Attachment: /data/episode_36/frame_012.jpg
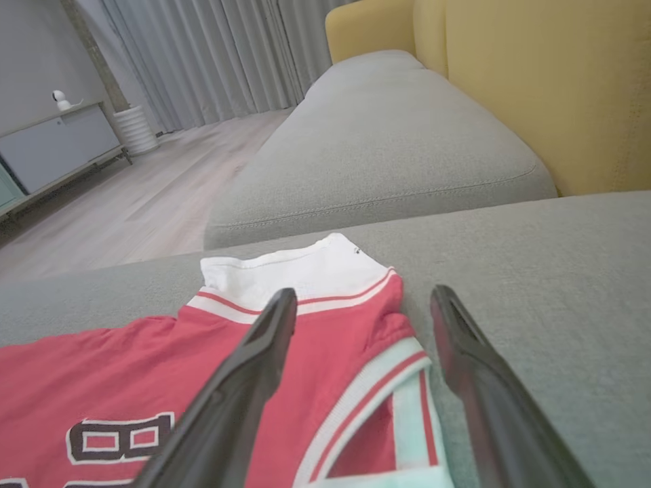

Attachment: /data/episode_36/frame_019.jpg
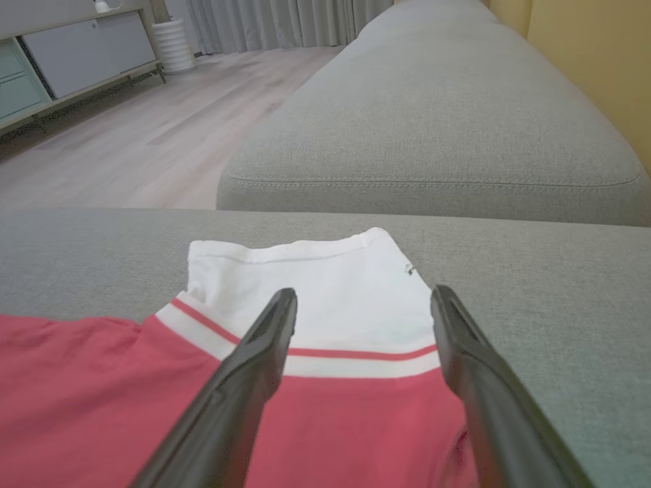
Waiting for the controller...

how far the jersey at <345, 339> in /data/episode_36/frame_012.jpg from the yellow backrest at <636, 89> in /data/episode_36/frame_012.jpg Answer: The distance is about 0.4 m.
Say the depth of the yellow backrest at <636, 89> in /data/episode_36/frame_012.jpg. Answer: 0.3 m.
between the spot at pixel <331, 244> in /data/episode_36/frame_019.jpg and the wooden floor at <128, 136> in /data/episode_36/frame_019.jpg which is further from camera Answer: Probably the wooden floor at <128, 136> in /data/episode_36/frame_019.jpg.
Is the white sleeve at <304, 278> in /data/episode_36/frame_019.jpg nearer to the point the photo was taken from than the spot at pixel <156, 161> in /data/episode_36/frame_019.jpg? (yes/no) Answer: yes
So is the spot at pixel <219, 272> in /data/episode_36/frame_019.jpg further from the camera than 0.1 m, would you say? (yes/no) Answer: yes
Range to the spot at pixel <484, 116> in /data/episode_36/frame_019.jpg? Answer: Somewhere near 0.4 m.
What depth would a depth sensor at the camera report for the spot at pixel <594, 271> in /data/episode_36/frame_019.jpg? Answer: Around 0.2 m.
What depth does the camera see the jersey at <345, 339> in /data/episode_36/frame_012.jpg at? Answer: The camera is 0.2 m from the jersey at <345, 339> in /data/episode_36/frame_012.jpg.
